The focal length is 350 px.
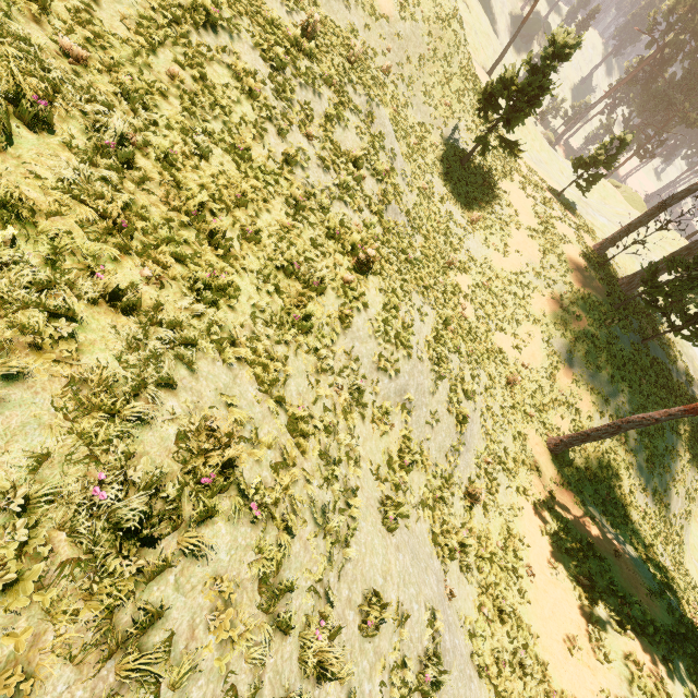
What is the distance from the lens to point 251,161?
8.27 meters

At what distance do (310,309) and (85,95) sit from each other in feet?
15.1

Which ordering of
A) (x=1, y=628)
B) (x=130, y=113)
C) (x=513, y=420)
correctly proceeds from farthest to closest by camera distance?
(x=513, y=420) > (x=130, y=113) > (x=1, y=628)

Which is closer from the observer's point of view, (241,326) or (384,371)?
(241,326)

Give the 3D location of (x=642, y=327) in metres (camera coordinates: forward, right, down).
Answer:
(27.03, 22.77, -1.65)

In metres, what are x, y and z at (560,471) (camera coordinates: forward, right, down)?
(18.17, 10.99, 6.39)

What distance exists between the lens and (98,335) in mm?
3322

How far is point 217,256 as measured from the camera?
6027mm

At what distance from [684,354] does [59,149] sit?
134 ft

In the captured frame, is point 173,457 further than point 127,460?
Yes

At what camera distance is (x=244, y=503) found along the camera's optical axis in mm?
3805

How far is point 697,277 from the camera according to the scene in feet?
71.0

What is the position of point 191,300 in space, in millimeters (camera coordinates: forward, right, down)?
(4621, -2087, -643)

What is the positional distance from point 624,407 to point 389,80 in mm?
24669

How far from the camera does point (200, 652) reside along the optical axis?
111 inches

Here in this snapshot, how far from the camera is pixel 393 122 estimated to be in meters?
18.4

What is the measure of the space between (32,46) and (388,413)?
9056 mm

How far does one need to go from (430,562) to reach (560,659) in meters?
6.74

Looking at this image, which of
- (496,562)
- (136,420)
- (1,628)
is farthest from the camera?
(496,562)

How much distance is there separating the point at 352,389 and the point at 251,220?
429 centimetres

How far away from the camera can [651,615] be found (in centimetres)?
1320

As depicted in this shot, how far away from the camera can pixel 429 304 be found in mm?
13727

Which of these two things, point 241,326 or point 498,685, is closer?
point 241,326
